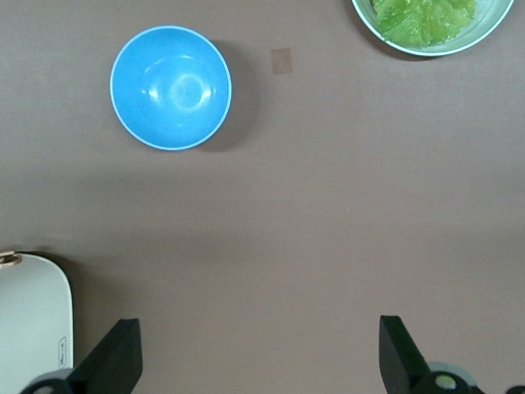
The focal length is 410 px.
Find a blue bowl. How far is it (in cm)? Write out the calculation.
Pixel: (170, 74)
Opposite edges: (170, 26), (170, 149)
Apparent size = 149 - 26 = 123 px
Actual size ≈ 13.3 cm
Depth = focal length · actual size / apparent size = 410 · 13.3 / 123 = 44.3 cm
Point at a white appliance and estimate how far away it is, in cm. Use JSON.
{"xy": [11, 323], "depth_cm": 41.6}
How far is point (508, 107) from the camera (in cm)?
49.1
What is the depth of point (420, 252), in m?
0.52
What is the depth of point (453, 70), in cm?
48.7
